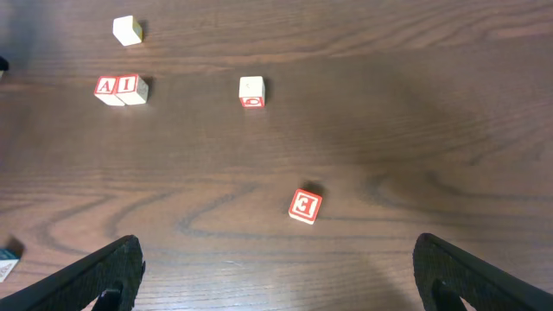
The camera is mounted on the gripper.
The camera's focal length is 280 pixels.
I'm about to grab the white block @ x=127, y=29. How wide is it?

4.1 centimetres

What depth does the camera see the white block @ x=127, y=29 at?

42.7 centimetres

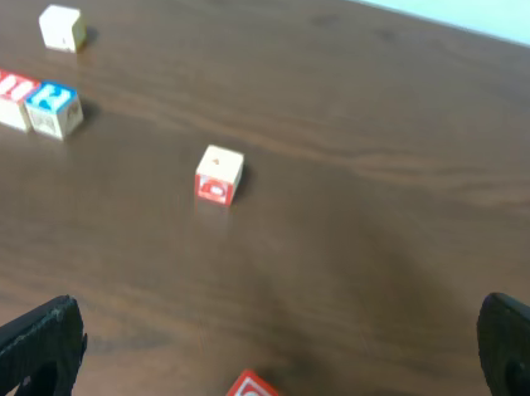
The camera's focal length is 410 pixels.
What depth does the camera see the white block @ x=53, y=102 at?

32.0 centimetres

